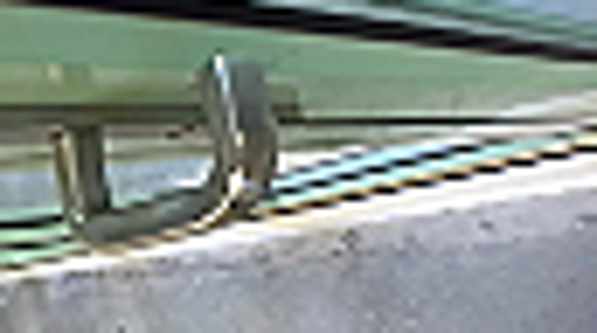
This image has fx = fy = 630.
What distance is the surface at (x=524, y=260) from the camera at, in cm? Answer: 127 cm.
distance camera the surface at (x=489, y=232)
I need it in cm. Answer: 132 cm.
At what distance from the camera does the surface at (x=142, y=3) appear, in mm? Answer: 231 mm.
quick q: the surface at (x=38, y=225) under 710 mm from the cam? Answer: No.
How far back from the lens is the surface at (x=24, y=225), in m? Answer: 1.18 m.
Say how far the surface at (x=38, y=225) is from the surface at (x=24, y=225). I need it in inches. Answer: 1 in.
